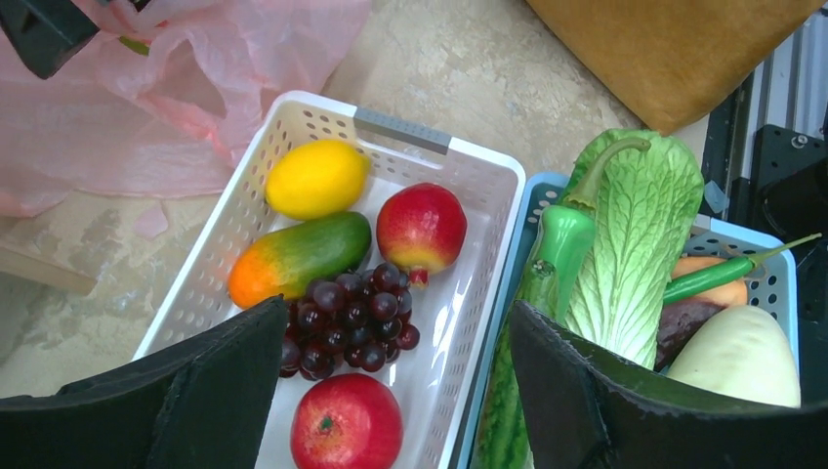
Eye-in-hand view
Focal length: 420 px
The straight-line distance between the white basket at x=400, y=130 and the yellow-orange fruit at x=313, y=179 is 8 cm.
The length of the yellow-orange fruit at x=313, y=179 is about 9 cm.
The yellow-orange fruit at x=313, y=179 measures 6 cm across.
